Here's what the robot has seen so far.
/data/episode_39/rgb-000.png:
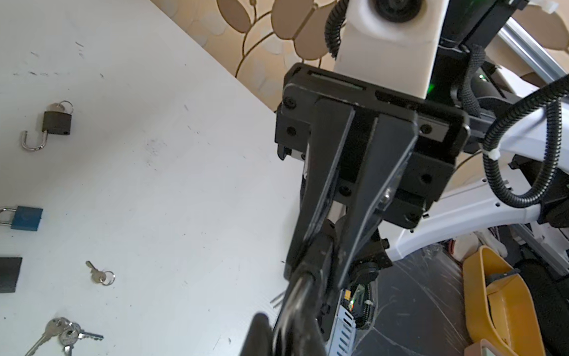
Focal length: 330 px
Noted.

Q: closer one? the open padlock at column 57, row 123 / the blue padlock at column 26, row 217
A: The blue padlock.
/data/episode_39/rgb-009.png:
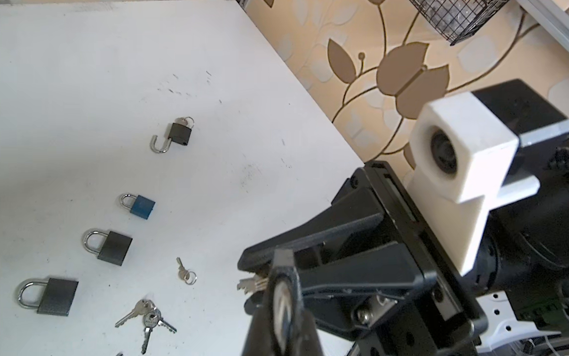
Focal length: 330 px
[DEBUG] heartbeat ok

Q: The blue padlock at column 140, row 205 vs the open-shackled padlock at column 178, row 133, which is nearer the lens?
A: The blue padlock.
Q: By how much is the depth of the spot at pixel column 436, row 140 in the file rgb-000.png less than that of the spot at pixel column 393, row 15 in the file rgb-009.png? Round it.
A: 19 inches.
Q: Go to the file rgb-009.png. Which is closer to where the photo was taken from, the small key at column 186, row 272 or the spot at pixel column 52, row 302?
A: The spot at pixel column 52, row 302.
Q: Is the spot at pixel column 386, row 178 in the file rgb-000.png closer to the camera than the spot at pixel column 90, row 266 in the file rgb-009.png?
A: Yes.
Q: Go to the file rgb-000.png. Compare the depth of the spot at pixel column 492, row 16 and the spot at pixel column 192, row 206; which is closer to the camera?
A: The spot at pixel column 492, row 16.
